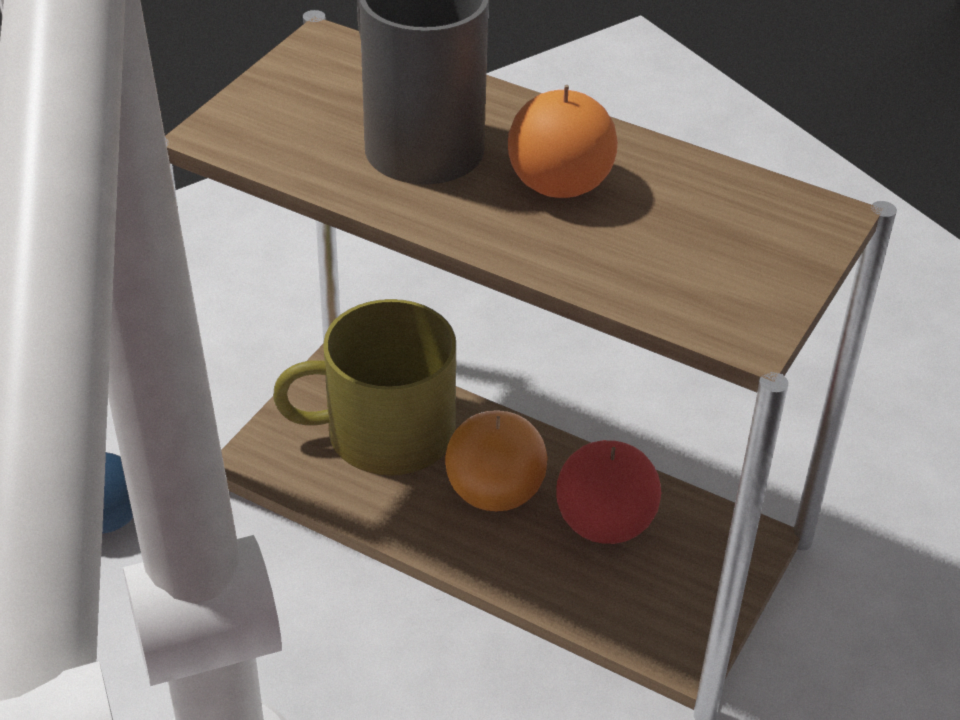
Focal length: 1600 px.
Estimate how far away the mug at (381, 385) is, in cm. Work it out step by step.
Actual size ≈ 12.0 cm
Edges: (335, 450), (436, 311)
Apparent size = sqrt((436 - 335)^2 + (450 - 311)^2) = 172 px
Depth = focal length * actual size / apparent size = 1600 * 12.0 / 172 = 111.6 cm
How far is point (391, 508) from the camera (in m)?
1.093
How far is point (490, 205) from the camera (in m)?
0.889
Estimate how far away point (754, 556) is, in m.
1.069
